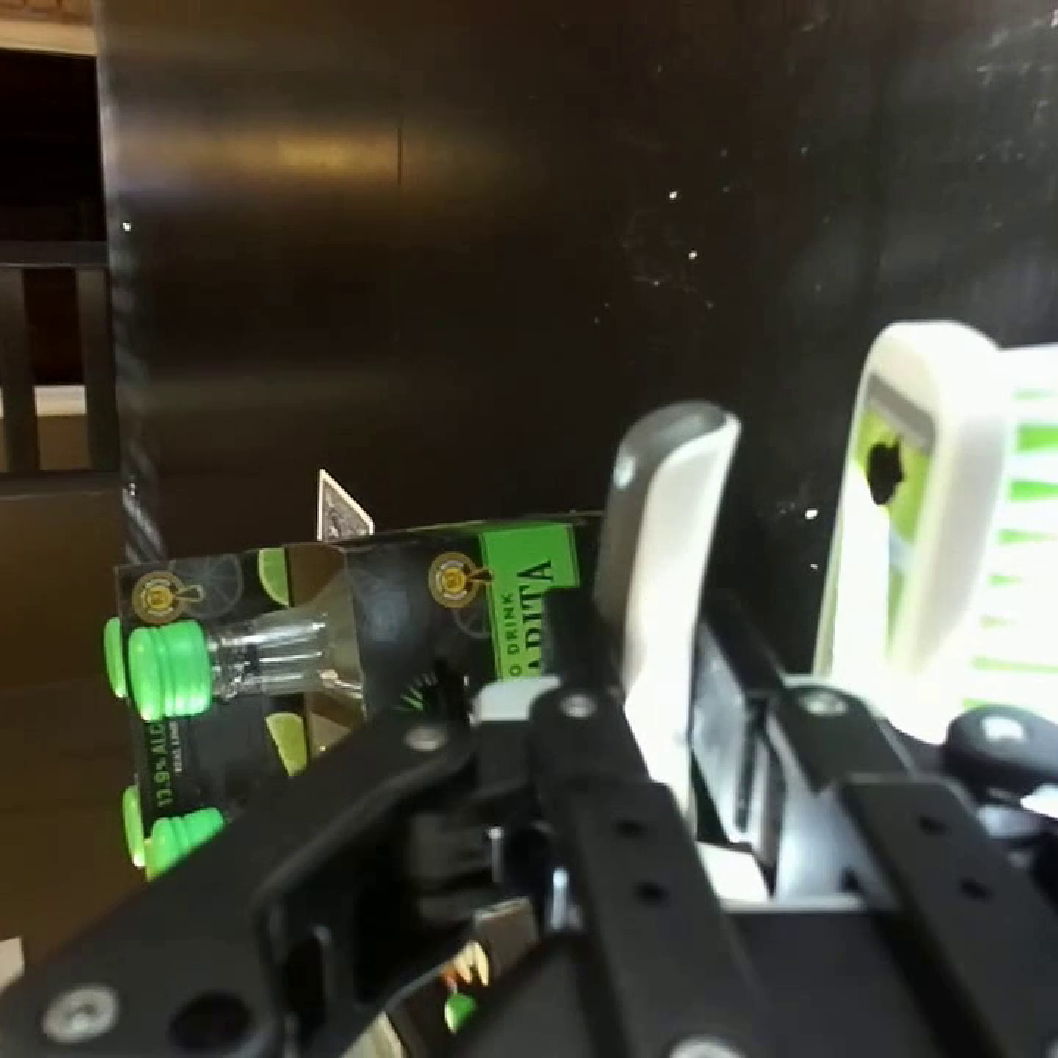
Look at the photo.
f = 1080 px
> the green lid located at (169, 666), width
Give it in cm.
about 2.2 cm
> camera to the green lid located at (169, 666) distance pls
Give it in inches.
about 11.5 in
